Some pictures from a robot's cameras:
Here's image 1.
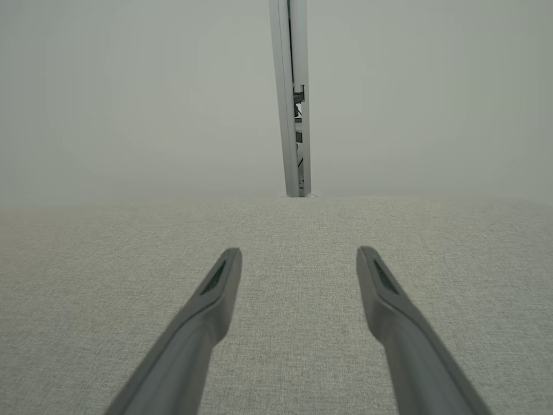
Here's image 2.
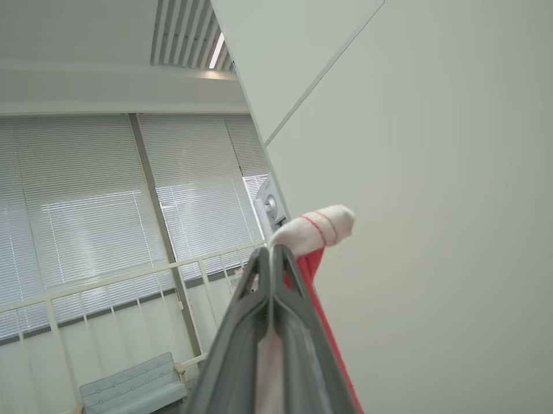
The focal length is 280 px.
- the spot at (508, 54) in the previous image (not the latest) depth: 544 millimeters
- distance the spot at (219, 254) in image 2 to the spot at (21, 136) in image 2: 1993 millimeters
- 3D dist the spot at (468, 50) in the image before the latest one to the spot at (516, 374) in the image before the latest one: 615 millimeters
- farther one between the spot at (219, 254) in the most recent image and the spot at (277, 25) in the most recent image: the spot at (219, 254) in the most recent image
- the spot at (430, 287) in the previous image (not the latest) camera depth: 240 millimeters
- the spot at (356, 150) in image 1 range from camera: 687 millimeters
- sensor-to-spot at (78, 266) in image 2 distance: 2341 millimeters
